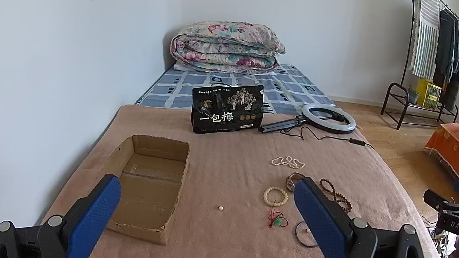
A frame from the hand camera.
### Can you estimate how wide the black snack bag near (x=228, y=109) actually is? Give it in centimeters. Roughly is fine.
~15 centimeters

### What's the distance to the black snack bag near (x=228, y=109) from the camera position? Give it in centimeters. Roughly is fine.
~67 centimeters

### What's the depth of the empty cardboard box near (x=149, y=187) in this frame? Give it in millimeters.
~449 millimeters

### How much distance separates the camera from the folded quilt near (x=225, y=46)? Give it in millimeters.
~1282 millimeters

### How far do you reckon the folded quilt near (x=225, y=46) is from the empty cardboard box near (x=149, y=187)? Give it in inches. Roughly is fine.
~42 inches

